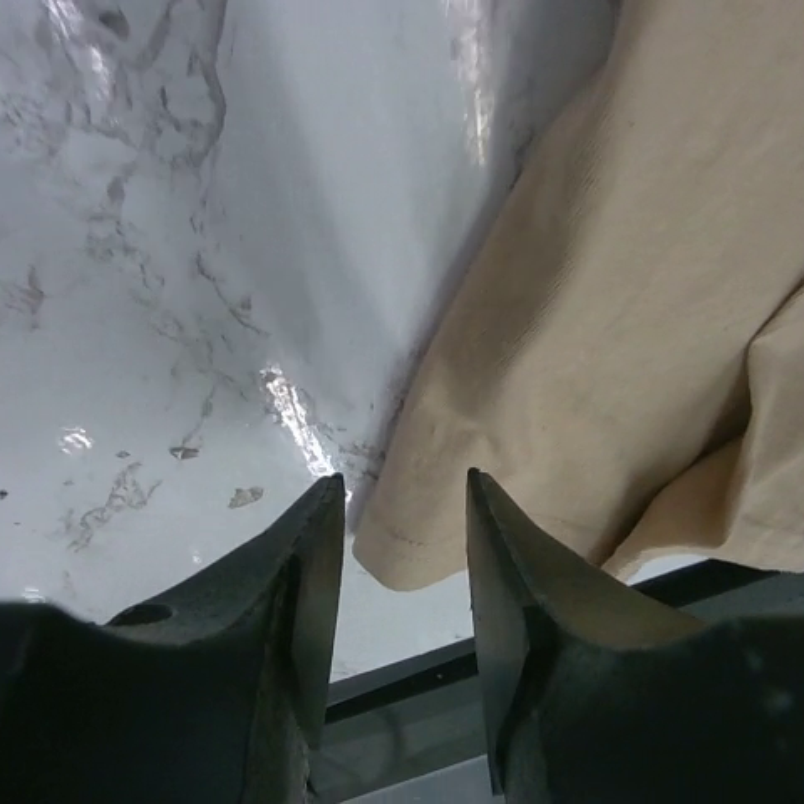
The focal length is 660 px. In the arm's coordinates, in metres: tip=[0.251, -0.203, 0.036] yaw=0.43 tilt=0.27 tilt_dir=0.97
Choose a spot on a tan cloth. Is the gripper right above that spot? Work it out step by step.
Tan cloth: at (744, 159)
Spot straight below the gripper: (377, 404)
Gap right in the picture ≈ 0.082 m
Gap up in the picture ≈ 0.058 m
Picture right, in the arm's axes = (cos(yaw), sin(yaw)) = (cos(0.43), sin(0.43)) = (0.909, 0.417)
Picture up, in the arm's axes = (-sin(yaw), cos(yaw)) = (-0.417, 0.909)
Move = gap right × picture right + gap up × picture up = 0.082 × (0.909, 0.417) + 0.058 × (-0.417, 0.909) = (0.050, 0.087) m
Target = tip + move = (0.251, -0.203) + (0.050, 0.087) = (0.301, -0.116) m
Length of the move = √(0.050² + 0.087²) = 0.100 m
Lined up (within 0.02 m)? 0.100 ≥ 0.02, so no
